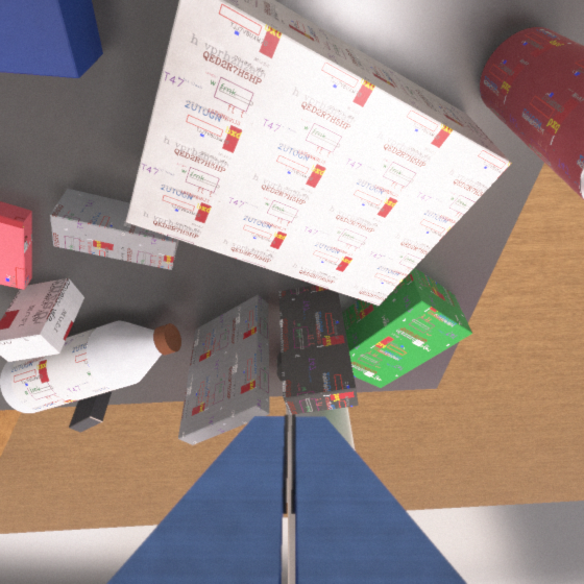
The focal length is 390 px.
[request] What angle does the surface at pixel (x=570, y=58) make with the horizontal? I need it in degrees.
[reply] 90
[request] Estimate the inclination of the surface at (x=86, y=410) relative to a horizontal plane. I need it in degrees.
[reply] 89
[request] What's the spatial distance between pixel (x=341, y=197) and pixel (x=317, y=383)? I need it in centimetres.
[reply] 15.8
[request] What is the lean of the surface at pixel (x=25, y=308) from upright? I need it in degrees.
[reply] 0
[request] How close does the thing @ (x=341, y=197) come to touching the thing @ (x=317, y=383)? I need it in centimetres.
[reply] 4.8
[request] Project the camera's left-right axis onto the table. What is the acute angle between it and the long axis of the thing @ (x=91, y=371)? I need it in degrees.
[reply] 22
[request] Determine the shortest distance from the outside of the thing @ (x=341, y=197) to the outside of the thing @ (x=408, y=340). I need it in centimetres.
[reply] 4.8
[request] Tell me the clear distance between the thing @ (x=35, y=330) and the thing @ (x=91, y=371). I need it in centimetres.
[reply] 2.6
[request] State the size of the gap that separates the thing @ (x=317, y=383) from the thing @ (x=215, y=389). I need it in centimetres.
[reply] 1.5
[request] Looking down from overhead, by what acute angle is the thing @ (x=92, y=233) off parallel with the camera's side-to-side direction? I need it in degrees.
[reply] 19
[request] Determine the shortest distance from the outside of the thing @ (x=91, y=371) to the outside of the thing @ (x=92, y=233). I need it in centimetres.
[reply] 8.5
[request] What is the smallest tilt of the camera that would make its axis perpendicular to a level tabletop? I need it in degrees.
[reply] 45
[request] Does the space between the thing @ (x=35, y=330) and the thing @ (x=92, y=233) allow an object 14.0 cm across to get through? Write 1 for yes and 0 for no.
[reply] 0
